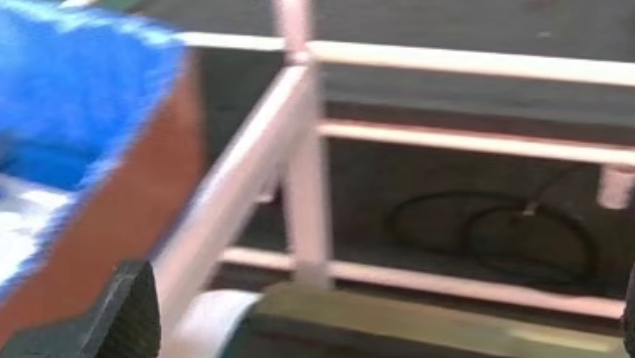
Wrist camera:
**What depth does the camera see the surface at x=403, y=216 at?**
The distance between the lens and the surface at x=403, y=216 is 1.40 meters.

**The surface at x=36, y=301 further away than the surface at x=175, y=9?**
Nope.

**Which one is farther, camera-wise: the surface at x=550, y=229 or the surface at x=630, y=141?**
In this photo, of the surface at x=550, y=229 and the surface at x=630, y=141, the more distant one is the surface at x=550, y=229.

**Depth check: which is nearer the camera, the surface at x=343, y=67 or the surface at x=435, y=190?**
When the surface at x=343, y=67 and the surface at x=435, y=190 are compared by distance to the camera, the closer is the surface at x=343, y=67.

**I'm wondering how far the surface at x=36, y=301 is from the surface at x=435, y=190.**
The real-world distance between the surface at x=435, y=190 and the surface at x=36, y=301 is approximately 1.27 meters.

